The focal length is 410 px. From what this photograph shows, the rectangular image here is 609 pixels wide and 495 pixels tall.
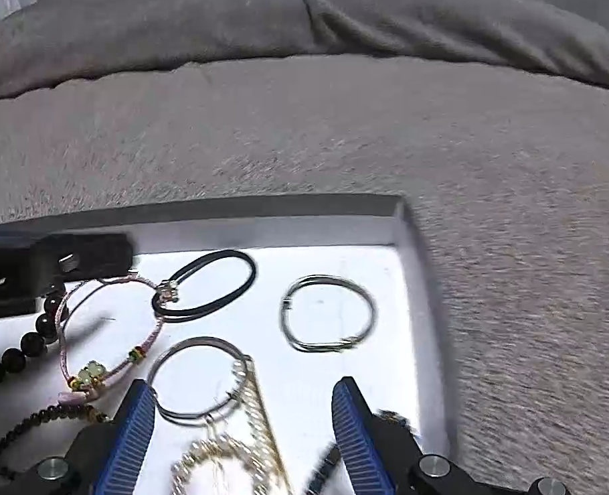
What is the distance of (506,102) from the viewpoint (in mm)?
423

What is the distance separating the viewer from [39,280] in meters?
0.089

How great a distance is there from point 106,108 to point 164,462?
1.555ft

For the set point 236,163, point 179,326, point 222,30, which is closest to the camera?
point 179,326

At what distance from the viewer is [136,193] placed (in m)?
0.307

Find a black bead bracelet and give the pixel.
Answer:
(7,348)

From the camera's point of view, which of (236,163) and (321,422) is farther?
(236,163)

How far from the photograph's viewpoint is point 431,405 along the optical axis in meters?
0.149

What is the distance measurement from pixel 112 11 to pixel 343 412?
2.715ft

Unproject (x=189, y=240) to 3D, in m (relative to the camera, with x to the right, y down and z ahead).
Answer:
(-0.069, -0.005, 0.242)

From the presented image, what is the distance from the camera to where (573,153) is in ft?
1.094

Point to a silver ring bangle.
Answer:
[328, 313]

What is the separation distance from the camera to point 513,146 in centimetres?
34.0

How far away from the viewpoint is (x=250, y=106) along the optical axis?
1.388 ft

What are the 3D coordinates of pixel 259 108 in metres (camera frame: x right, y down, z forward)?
(-0.043, -0.148, 0.417)

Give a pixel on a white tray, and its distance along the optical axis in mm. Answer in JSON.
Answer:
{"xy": [411, 278], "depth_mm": 204}

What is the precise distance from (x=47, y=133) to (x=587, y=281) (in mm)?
578

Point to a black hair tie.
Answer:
(207, 285)

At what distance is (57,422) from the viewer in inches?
6.27

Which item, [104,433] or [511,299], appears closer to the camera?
[104,433]

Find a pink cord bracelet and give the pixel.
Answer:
(110,338)

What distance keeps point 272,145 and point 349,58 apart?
10.89 inches
